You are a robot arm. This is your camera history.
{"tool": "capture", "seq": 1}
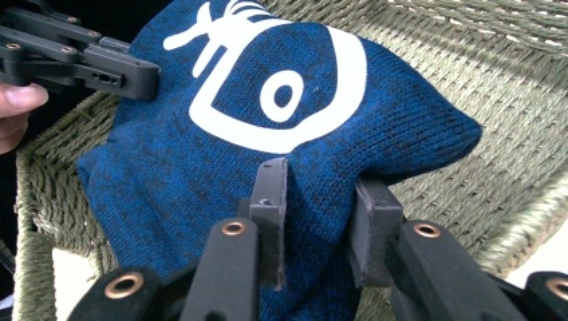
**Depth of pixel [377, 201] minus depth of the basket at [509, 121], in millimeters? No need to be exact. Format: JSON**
{"answer_mm": -142}

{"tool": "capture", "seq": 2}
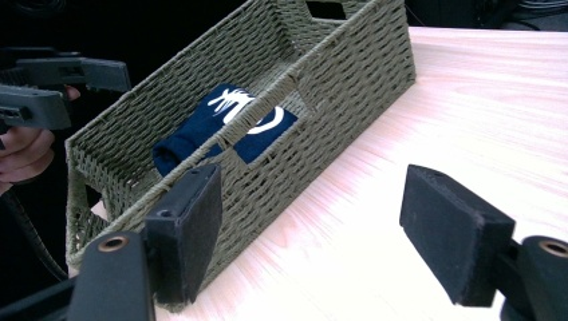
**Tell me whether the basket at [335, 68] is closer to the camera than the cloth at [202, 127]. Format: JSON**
{"answer": true}

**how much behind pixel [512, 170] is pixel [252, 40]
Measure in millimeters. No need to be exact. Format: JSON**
{"answer_mm": 250}

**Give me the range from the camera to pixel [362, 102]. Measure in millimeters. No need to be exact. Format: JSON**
{"answer_mm": 319}

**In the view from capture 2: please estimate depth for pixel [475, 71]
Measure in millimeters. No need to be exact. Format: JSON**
{"answer_mm": 327}

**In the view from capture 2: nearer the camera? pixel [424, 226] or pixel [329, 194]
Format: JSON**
{"answer": "pixel [424, 226]"}

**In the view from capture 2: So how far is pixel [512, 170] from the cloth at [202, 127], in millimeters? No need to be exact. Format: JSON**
{"answer_mm": 324}

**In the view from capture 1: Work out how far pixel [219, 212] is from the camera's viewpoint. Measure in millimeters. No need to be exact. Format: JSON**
{"answer_mm": 127}

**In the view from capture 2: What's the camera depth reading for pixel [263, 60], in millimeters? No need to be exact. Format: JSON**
{"answer_mm": 515}

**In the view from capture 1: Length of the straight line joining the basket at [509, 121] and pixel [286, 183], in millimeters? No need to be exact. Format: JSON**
{"answer_mm": 219}

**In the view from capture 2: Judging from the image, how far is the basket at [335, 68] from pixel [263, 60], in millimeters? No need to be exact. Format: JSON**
{"answer_mm": 263}

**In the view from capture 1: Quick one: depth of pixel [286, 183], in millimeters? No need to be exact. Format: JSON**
{"answer_mm": 85}

